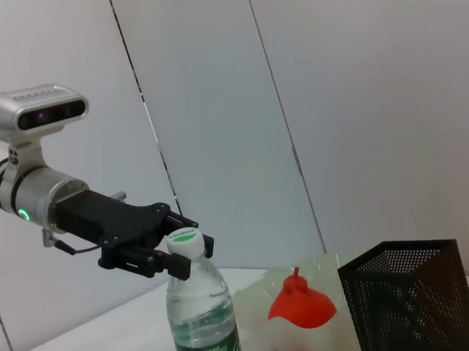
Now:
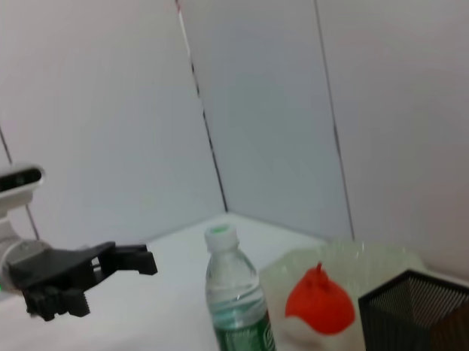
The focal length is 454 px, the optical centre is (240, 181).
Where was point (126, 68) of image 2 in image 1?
[83, 127]
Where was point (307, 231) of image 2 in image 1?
[281, 264]
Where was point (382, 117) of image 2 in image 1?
[336, 128]
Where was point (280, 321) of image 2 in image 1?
[262, 325]
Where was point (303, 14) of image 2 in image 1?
[249, 49]
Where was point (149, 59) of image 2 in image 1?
[107, 118]
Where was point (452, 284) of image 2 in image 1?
[427, 242]
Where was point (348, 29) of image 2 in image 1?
[292, 54]
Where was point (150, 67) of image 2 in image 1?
[108, 125]
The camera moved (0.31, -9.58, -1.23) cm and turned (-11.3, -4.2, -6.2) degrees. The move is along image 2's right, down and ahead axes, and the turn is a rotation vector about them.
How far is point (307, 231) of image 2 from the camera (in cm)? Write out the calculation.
Same point in image 1: (281, 264)
Lens distortion: small
Corrected for the turn = (281, 264) rotated by (11.3, 4.2, 6.2) degrees = (310, 180)
Shift in y = 180 − 231 = -51 px
Pixels from centre = 180 − 181 = -1 px
Depth = (focal length × move down − pixels from centre × move ahead) ÷ shift = (454 × (-9.58) − (-1) × (-1.23)) ÷ (-51) = (-4349.32 − 1.23) ÷ (-51) = -4350.55 ÷ (-51) = 85.3 cm
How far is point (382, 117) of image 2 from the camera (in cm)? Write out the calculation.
Same point in image 1: (336, 128)
Lens distortion: small
Corrected for the turn = (336, 128) rotated by (11.3, 4.2, 6.2) degrees = (387, 45)
Shift in y = 45 − 117 = -72 px
Pixels from centre = 45 − 181 = -136 px
Depth = (focal length × move down − pixels from centre × move ahead) ÷ shift = (454 × (-9.58) − (-136) × (-1.23)) ÷ (-72) = (-4349.32 − 167.28) ÷ (-72) = -4516.6 ÷ (-72) = 62.7 cm
